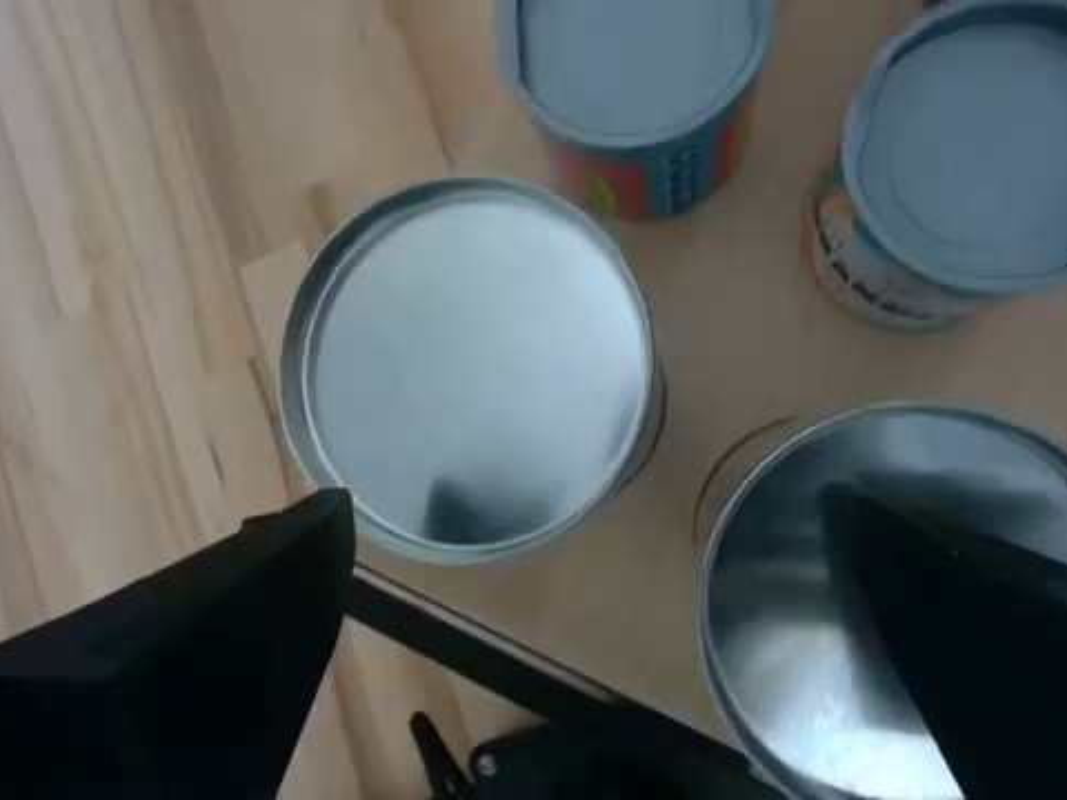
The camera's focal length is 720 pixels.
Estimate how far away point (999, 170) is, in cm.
15.5
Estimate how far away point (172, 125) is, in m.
0.426
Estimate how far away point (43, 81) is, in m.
0.445
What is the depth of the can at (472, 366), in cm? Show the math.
Real size ~ 7.2 cm
Edge pixels: (296, 455), (634, 286)
Apparent size = sqrt((634 - 296)**2 + (455 - 286)**2) = 378 px
Depth = focal length * real size / apparent size = 720 * 7.2 / 378 = 13.7 cm
